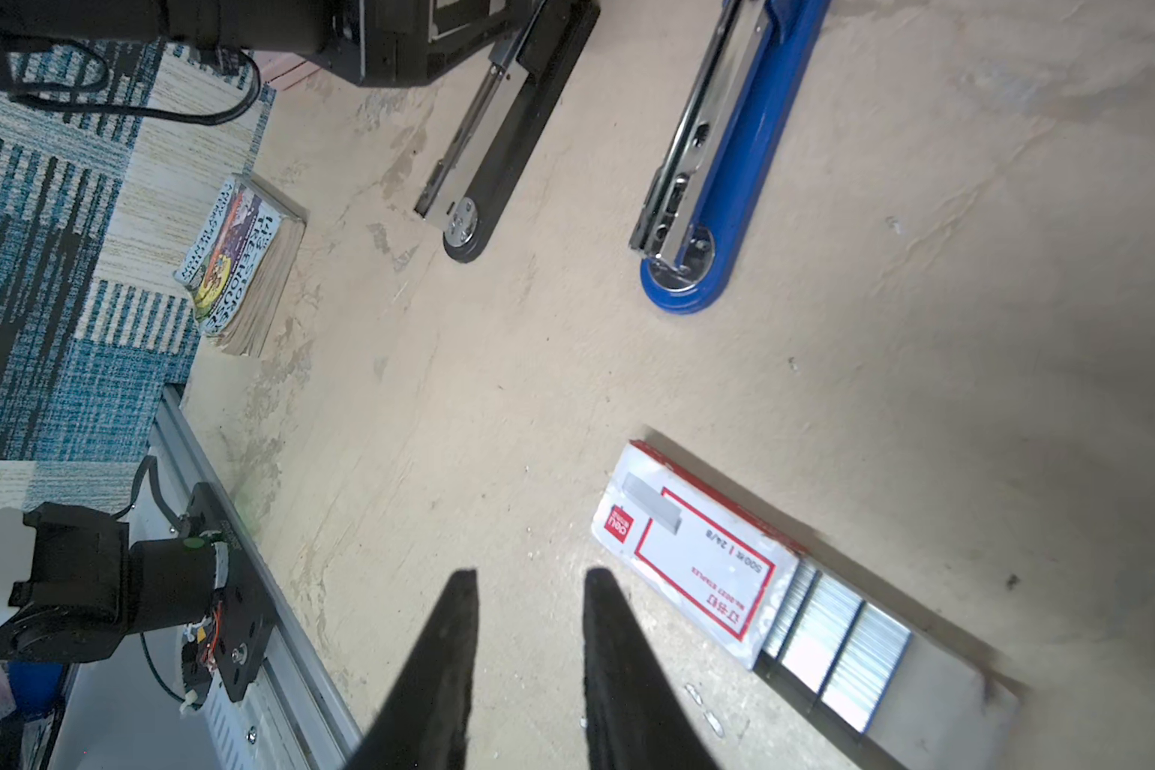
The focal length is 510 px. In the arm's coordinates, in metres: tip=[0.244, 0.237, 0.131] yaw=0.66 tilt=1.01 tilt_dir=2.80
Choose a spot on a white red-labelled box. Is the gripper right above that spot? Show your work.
White red-labelled box: at (711, 557)
Going straight down, the gripper lands at: (728, 555)
Gap right in the image ≈ -0.007 m
Gap up in the image ≈ -0.001 m
Image right, in the arm's axes = (cos(yaw), sin(yaw)) = (cos(0.66), sin(0.66)) = (0.790, 0.613)
Image up, in the arm's axes = (-sin(yaw), cos(yaw)) = (-0.613, 0.790)
Move = gap right * image right + gap up * image up = -0.007 * (0.790, 0.613) + (-0.001) * (-0.613, 0.790) = (-0.005, -0.005) m
Goal = tip + move = (0.244, 0.237) + (-0.005, -0.005) = (0.239, 0.232) m
Distance to move = sqrt((-0.005)^2 + (-0.005)^2) = 0.007 m
Lined up (within 0.02 m)? 0.007 < 0.02, so yes
